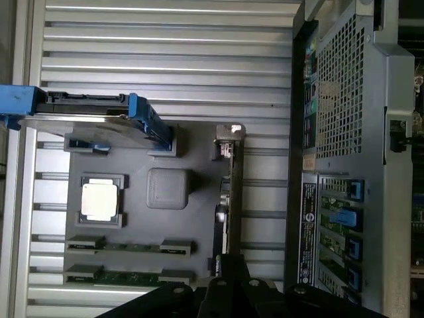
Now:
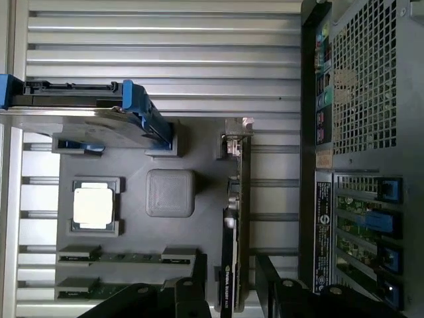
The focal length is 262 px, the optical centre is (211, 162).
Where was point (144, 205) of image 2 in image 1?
[144, 200]
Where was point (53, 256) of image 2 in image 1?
[62, 244]
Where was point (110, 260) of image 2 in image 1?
[113, 249]
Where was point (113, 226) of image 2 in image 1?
[117, 219]
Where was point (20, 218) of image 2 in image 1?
[33, 209]
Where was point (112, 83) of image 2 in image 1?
[120, 94]
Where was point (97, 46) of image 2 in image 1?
[105, 54]
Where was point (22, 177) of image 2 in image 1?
[36, 173]
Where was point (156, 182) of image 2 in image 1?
[155, 179]
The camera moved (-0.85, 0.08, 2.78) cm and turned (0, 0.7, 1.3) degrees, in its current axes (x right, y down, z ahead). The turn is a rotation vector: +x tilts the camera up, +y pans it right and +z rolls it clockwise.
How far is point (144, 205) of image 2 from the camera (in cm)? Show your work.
Match in image 1: (144, 200)
Lens distortion: small
Corrected for the turn = (144, 200) rotated by (0, -0.7, -1.3) degrees = (141, 202)
Disparity in x = 141 - 144 = -3 px, too small to triangulate
Estimated depth ~ 29.5 cm
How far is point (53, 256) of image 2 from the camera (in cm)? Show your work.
Match in image 1: (62, 244)
Lens distortion: small
Corrected for the turn = (62, 244) rotated by (0, -0.7, -1.3) degrees = (60, 248)
Disparity in y = 248 - 256 = -8 px, too small to triangulate
Estimated depth ~ 29.9 cm
